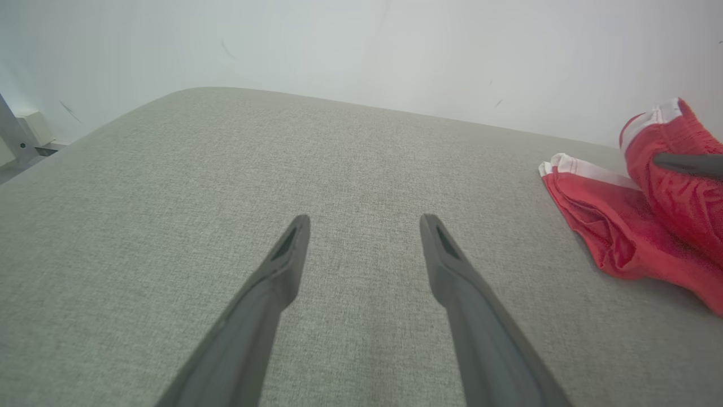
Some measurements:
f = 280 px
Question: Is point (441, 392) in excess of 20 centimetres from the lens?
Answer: nope

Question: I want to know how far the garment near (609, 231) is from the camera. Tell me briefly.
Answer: Along the camera's viewing axis, the garment near (609, 231) is 21.3 centimetres out.

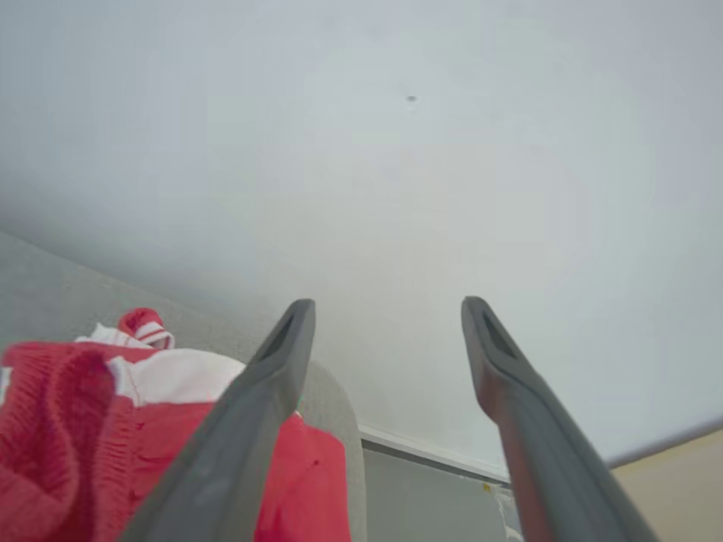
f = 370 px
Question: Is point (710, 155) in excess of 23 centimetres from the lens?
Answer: yep

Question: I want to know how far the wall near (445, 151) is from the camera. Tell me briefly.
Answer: Along the camera's viewing axis, the wall near (445, 151) is 34.4 centimetres out.

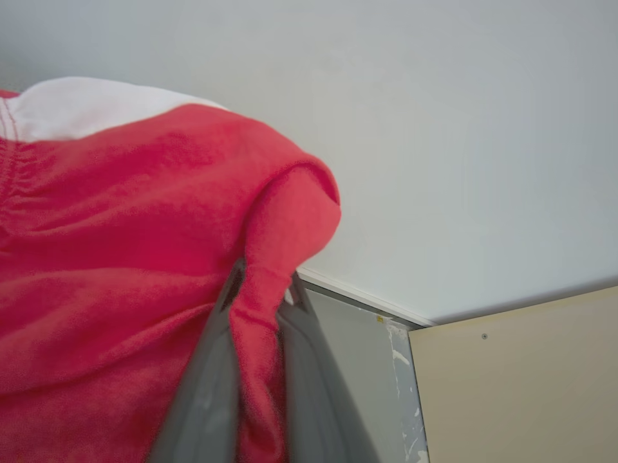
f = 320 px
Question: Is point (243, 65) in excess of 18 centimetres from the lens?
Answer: yep

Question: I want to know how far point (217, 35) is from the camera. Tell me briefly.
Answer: Along the camera's viewing axis, point (217, 35) is 30.7 centimetres out.

